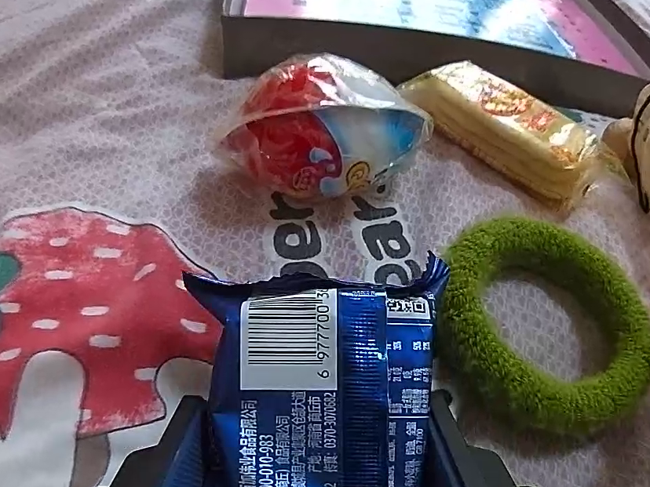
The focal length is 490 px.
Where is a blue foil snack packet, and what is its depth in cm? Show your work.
Position in the image: (318, 404)
Endpoints: (210, 392), (431, 381)
Apparent span = sqrt((431 - 210)^2 + (392 - 381)^2) = 221 px
Real span ≈ 5.0 cm
Distance = focal length * real span / apparent span = 490 * 5.0 / 221 = 11.1 cm
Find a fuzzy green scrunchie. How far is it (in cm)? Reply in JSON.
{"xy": [492, 248], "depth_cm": 14.6}
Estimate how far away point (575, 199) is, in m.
0.17
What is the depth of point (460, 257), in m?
0.14
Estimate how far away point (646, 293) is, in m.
0.16
